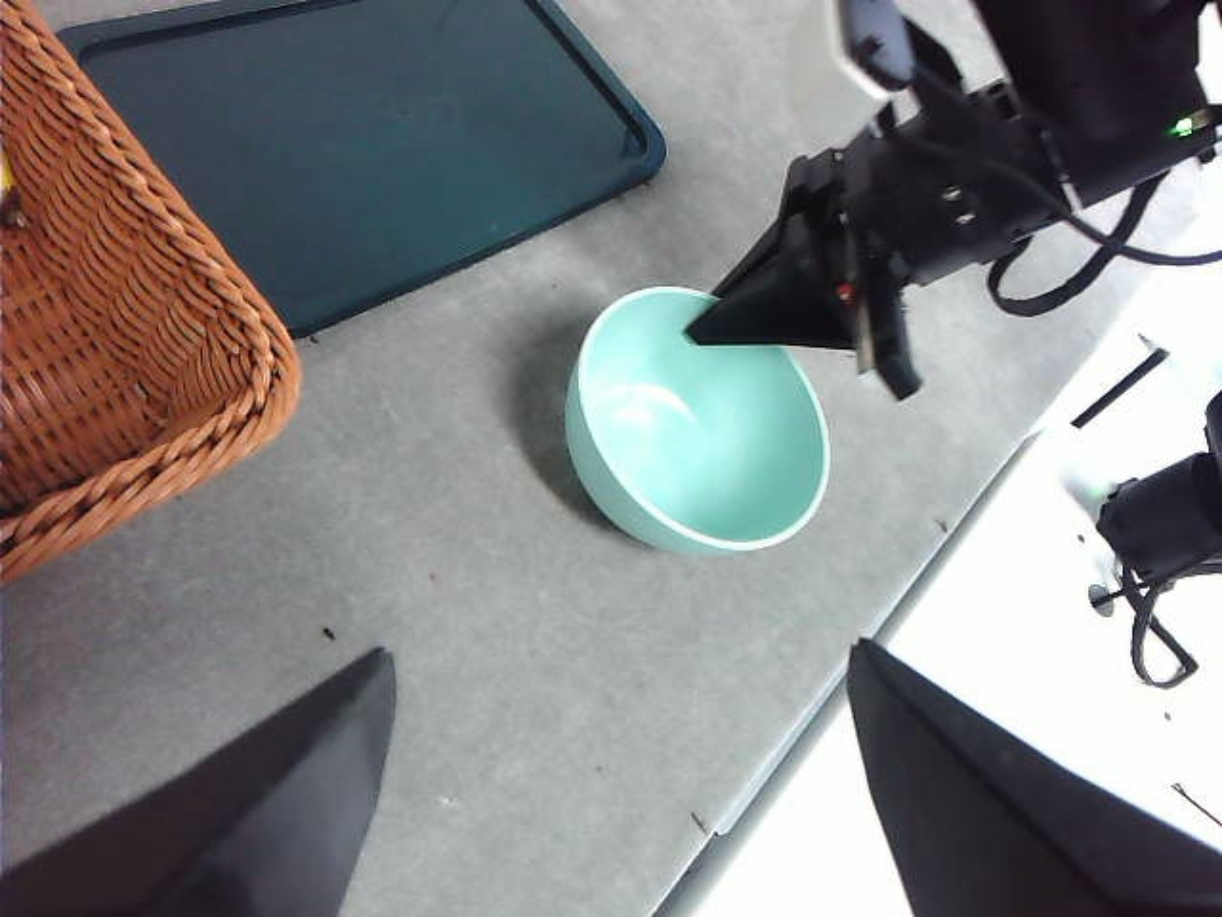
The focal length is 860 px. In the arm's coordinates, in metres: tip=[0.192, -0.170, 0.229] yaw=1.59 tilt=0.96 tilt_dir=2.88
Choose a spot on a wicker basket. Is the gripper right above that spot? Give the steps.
Wicker basket: pixel (149, 367)
Spot straight below the gripper: (396, 857)
Offset right in the image ≈ -0.111 m
Offset up in the image ≈ 0.149 m
Image right, in the arm's axes = (cos(yaw), sin(yaw)) = (cos(1.59), sin(1.59)) = (-0.019, 1.000)
Image up, in the arm's axes = (-sin(yaw), cos(yaw)) = (-1.000, -0.019)
Move = offset right × image right + offset up × image up = -0.111 × (-0.019, 1.000) + 0.149 × (-1.000, -0.019) = (-0.147, -0.114) m
Target = tip + move = (0.192, -0.170) + (-0.147, -0.114) = (0.045, -0.284) m
Length of the move = √((-0.147)² + (-0.114)²) = 0.186 m
Lined up (within 0.02 m)? 0.186 ≥ 0.02, so no
